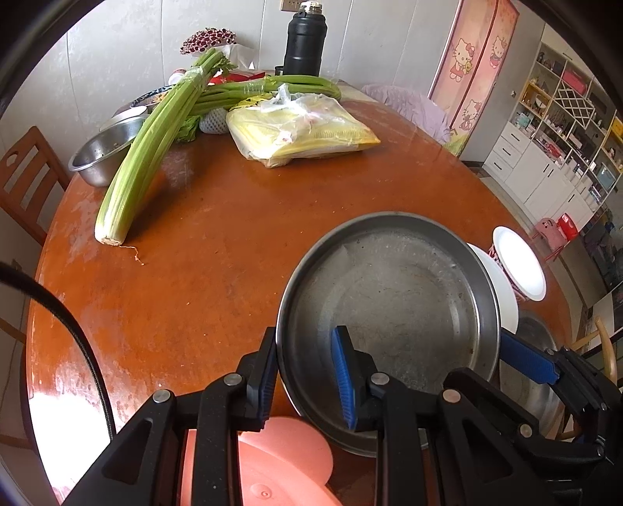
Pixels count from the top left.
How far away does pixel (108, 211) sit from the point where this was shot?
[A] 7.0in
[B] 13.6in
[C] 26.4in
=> A
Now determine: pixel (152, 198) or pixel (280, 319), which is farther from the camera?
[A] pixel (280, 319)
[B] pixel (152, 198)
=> B
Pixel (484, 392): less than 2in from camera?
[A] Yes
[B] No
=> B
